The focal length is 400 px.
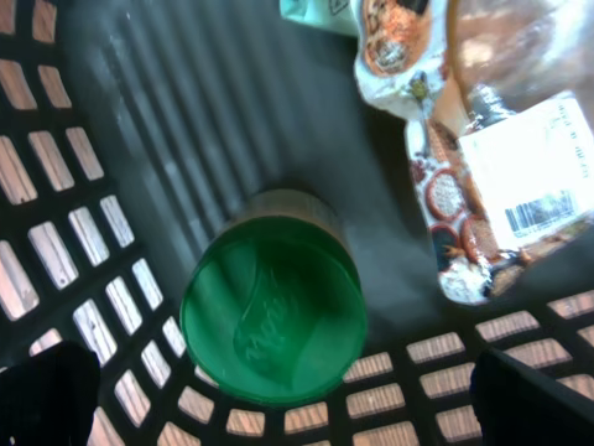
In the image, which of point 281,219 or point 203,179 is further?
point 203,179

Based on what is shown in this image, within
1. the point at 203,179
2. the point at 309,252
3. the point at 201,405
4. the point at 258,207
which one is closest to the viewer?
the point at 309,252

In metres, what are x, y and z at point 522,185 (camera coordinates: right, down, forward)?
(0.084, -0.014, 0.152)

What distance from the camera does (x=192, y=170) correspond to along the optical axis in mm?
213

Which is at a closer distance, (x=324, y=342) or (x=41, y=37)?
(x=324, y=342)

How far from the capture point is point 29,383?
0.073m

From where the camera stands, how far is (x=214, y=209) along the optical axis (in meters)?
0.218

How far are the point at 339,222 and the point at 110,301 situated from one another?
0.389ft

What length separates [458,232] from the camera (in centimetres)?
16.6

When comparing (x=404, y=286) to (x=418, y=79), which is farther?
(x=404, y=286)

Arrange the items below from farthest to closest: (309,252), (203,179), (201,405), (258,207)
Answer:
(203,179), (201,405), (258,207), (309,252)

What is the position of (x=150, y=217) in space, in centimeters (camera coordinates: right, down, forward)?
(-8.0, -0.3, 21.6)

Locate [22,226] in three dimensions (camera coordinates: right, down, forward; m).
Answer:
(-0.099, 0.001, 0.141)

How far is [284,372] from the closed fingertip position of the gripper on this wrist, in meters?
0.053

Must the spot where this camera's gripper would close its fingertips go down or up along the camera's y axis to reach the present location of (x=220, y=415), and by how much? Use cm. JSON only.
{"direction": "down", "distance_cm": 6.0}

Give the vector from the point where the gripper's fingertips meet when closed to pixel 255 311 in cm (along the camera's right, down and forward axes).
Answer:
(-1.0, -0.3, 4.5)

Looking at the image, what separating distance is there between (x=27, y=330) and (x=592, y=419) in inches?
5.99

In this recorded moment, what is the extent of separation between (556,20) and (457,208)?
7.3cm

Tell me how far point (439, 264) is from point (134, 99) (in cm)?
16.9

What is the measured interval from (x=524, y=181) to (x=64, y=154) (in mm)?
188

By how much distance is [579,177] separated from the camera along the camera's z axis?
15.0 centimetres

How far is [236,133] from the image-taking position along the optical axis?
0.208 meters

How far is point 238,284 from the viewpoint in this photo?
13.9cm

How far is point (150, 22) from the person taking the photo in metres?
0.196

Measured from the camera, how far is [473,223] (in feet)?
0.536

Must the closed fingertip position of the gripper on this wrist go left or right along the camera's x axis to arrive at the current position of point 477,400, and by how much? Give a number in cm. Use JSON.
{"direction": "right", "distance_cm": 4.7}

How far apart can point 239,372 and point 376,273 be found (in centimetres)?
10.5
